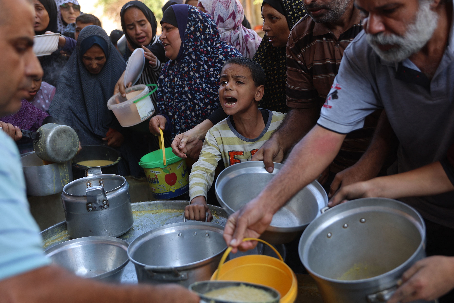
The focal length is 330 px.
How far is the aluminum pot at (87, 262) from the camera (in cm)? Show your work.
Endpoints: (46, 250), (127, 263)
Actual size: about 36.1 cm
Size in the image = sqrt((127 - 46)^2 + (263 - 250)^2) = 82 px
Depth = focal length * actual size / size in the image = 330 * 36.1 / 82 = 145.3 cm
